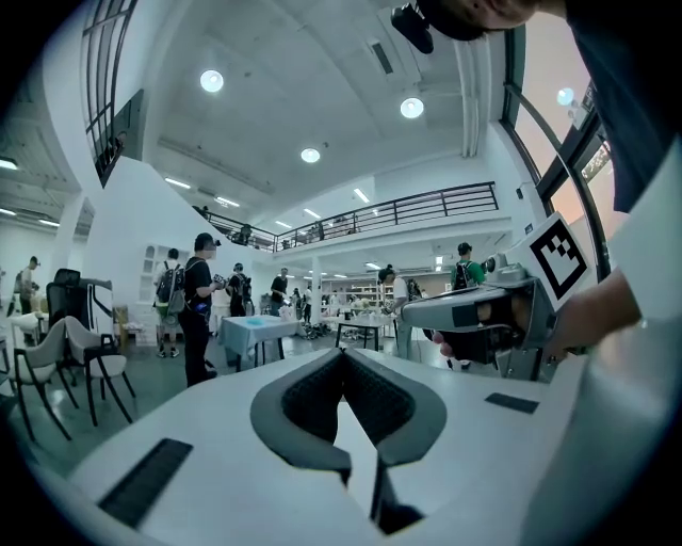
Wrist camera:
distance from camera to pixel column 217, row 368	1.77m
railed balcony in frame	Yes
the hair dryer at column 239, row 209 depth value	Not visible
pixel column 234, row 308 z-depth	3.18m
